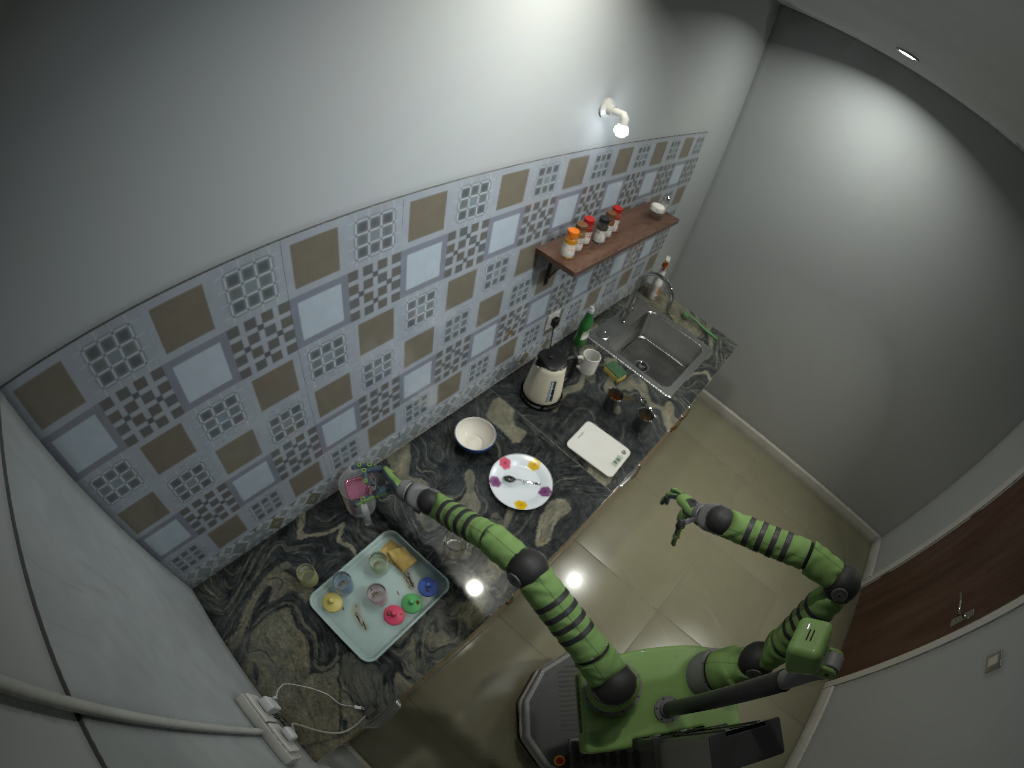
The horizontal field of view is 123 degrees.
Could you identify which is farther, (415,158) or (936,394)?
(936,394)

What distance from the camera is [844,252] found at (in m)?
2.16

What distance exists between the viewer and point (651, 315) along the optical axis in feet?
8.32

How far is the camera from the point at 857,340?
2.32 metres

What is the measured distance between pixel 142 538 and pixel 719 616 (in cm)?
266.1

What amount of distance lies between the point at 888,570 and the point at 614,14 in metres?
3.36

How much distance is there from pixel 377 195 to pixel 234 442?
0.67 meters

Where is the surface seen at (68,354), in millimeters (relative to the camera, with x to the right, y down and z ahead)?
(-745, -50, 556)

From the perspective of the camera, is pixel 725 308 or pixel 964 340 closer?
pixel 964 340

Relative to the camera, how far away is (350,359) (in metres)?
1.19

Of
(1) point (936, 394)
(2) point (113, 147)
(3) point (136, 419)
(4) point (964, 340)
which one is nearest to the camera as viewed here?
(2) point (113, 147)

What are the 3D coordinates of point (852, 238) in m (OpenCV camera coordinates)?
(1.882, -0.804, 2.088)

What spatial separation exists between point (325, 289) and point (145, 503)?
26.59 inches

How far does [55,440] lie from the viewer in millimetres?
597

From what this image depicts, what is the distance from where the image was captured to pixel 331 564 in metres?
1.35

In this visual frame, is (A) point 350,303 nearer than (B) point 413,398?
Yes

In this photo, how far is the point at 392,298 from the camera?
116.7cm

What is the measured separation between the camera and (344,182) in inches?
33.07

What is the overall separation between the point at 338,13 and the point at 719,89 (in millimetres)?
1926

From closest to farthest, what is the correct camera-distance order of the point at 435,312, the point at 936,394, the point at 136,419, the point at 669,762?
the point at 136,419
the point at 669,762
the point at 435,312
the point at 936,394

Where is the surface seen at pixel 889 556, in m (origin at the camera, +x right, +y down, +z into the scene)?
(2.569, 1.174, 2.387)

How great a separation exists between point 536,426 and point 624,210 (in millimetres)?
966

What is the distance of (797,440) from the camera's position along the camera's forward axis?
292.3 cm
